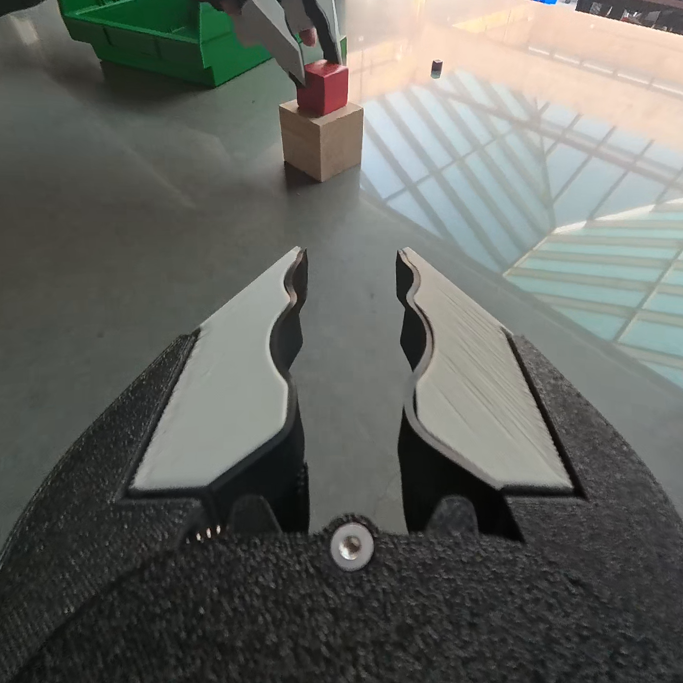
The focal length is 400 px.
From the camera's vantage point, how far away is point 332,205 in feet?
1.014

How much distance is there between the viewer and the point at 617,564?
0.057m

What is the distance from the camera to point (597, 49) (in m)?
0.551

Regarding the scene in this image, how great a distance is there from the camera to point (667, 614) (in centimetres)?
5.2

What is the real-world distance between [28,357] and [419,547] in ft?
0.819

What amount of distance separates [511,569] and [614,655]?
1.2 cm

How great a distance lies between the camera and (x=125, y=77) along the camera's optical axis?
0.450m

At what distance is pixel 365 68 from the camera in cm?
48.3

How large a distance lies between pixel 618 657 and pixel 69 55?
71.7 cm

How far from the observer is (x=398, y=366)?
0.224 metres

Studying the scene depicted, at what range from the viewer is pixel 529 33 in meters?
0.590

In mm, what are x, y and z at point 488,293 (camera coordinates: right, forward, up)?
(98, 256, 34)

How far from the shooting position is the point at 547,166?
0.348 metres

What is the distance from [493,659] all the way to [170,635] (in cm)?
3.5

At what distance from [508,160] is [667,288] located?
0.586 feet

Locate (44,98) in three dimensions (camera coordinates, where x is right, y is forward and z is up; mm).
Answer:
(-324, 414, 269)

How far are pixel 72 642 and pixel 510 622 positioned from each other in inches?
1.92

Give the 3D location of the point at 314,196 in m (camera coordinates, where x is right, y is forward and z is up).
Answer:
(-0.022, 0.315, 0.122)
